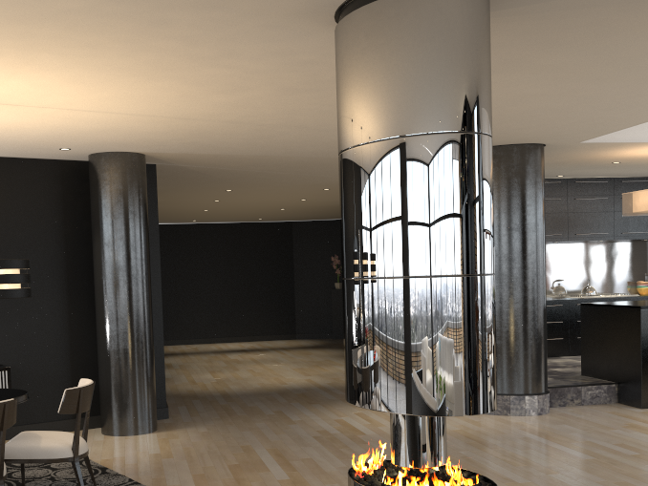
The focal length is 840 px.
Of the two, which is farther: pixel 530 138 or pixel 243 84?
pixel 530 138

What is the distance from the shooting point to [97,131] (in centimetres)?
695

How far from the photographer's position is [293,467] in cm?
648

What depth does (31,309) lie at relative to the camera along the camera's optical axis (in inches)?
321

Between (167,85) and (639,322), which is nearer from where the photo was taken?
(167,85)

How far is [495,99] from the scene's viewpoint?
634 cm

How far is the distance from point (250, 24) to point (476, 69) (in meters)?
1.21

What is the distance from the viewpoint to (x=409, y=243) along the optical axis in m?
3.61

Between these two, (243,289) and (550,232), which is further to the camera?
(243,289)

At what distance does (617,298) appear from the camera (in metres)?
12.2

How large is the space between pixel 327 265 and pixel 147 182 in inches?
424

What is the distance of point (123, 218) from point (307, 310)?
11646mm

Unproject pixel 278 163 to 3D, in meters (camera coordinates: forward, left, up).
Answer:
(9.41, 0.50, 0.87)

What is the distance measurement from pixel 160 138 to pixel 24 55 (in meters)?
2.87

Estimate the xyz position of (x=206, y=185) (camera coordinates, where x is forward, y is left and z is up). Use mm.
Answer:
(11351, 1568, 760)

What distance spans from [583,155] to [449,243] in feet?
21.8

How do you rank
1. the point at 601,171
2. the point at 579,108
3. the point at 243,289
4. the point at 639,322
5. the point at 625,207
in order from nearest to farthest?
1. the point at 579,108
2. the point at 639,322
3. the point at 625,207
4. the point at 601,171
5. the point at 243,289

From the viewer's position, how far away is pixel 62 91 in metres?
5.46

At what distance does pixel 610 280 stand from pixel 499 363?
5.07 m

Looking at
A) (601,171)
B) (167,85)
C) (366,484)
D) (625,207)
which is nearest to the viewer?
(366,484)

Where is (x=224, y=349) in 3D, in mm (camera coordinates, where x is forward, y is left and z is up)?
(17253, 2066, -2209)

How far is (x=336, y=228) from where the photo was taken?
1950 cm

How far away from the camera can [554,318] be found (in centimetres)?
1196
